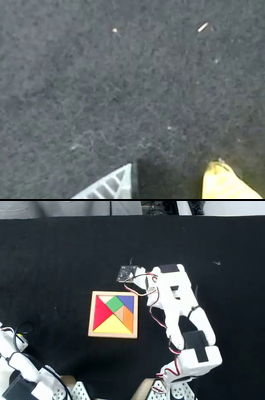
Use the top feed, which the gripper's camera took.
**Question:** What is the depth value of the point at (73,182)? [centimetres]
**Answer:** Roughly 12.3 cm.

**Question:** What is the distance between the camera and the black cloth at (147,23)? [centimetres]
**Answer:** Approximately 10.9 cm.

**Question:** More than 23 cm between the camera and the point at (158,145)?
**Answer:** no

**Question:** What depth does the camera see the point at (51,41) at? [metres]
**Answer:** The point at (51,41) sits about 0.114 m away.

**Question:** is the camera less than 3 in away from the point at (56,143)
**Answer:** no

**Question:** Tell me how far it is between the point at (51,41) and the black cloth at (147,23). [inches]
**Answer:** ~1.1 in

